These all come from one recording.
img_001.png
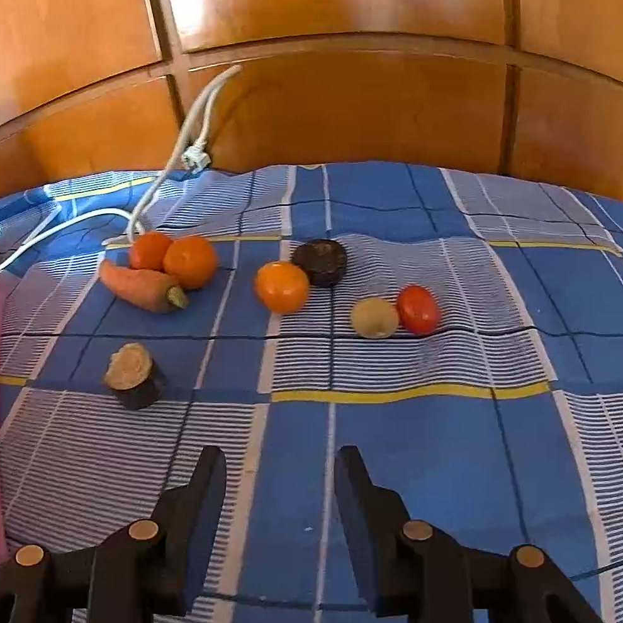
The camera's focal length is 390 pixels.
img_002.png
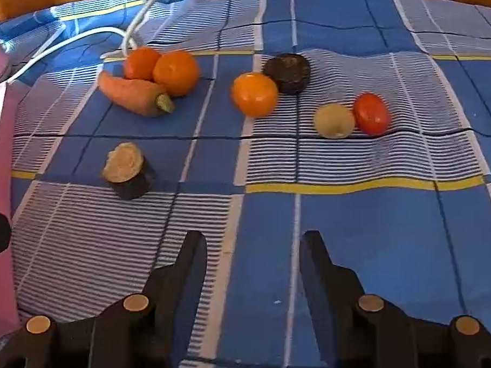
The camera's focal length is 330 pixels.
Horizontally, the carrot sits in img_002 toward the left.
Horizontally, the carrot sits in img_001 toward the left.
